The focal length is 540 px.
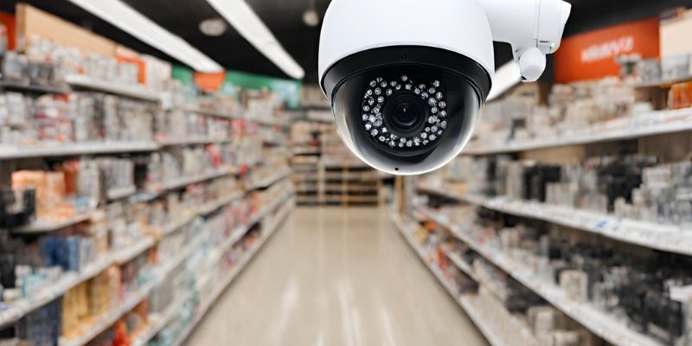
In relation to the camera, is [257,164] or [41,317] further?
[257,164]

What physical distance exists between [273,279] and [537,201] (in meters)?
3.52

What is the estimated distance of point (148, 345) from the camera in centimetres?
355

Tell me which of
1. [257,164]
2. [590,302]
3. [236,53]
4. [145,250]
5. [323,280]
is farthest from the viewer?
[236,53]

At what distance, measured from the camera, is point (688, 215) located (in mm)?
1974

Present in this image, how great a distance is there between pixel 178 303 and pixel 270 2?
498 cm

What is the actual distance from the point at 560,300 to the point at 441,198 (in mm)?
4266

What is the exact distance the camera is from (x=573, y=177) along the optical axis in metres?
2.93

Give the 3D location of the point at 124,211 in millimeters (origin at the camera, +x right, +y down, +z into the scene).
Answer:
(-1339, 232, 3254)

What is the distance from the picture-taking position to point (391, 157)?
737mm

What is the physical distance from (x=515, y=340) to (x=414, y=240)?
4.32m

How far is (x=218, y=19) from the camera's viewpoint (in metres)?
8.22

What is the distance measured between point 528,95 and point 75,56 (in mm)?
3676

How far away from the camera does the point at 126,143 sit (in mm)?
3236

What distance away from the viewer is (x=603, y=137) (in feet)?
8.19

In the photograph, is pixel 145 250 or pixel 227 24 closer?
pixel 145 250

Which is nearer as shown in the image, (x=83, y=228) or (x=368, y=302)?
(x=83, y=228)

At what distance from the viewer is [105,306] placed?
9.51ft

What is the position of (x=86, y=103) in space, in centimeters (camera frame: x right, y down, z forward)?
(-134, -36, 279)

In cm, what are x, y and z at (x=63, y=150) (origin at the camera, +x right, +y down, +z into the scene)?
(-132, -11, 251)

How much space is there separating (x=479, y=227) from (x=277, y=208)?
650 centimetres

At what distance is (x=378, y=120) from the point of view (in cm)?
71

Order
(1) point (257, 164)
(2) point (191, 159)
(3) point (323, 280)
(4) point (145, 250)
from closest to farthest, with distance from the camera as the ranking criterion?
1. (4) point (145, 250)
2. (2) point (191, 159)
3. (3) point (323, 280)
4. (1) point (257, 164)
